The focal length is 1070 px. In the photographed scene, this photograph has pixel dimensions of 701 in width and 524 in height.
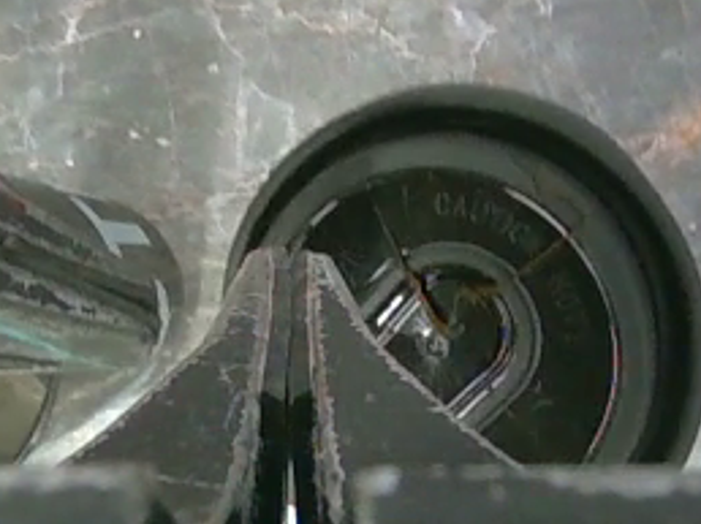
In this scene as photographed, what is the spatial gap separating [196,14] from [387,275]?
17.5 cm

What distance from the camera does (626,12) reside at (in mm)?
291

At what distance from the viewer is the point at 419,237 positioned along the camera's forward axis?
0.184m

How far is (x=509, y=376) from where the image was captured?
7.13 inches

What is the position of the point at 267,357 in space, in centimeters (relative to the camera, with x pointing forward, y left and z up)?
(10.6, 0.8, -0.9)

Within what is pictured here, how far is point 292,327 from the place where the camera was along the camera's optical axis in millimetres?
116

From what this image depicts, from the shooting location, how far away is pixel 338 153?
18.8cm

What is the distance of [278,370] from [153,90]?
0.249m

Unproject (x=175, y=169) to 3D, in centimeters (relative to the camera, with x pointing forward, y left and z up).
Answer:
(33.5, 5.6, 2.9)

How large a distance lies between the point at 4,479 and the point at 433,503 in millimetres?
14

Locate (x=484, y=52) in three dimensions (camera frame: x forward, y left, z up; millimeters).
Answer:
(303, -39, 60)

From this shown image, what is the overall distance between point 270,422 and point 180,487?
0.018 meters

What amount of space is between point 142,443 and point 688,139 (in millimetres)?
234

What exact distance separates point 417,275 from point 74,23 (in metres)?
0.208

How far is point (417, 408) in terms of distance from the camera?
0.093 metres

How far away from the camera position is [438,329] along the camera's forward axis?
0.184 m

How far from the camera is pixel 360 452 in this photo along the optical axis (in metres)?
0.084

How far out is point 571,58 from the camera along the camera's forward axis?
29.6cm
